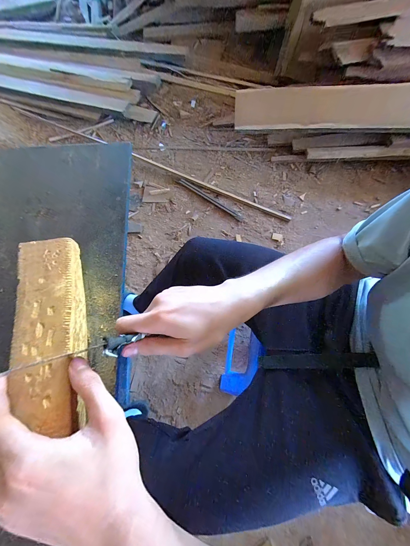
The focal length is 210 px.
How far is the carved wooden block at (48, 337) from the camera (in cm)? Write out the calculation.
Opposite edges: (54, 238), (48, 436)
Actual size ≈ 20.4 cm
Size in the image = √((54 − 48)² + (436 − 238)²) = 198 px
Depth = focal length × actual size ÷ size in the image = 210 × 20.4 ÷ 198 = 21.6 cm
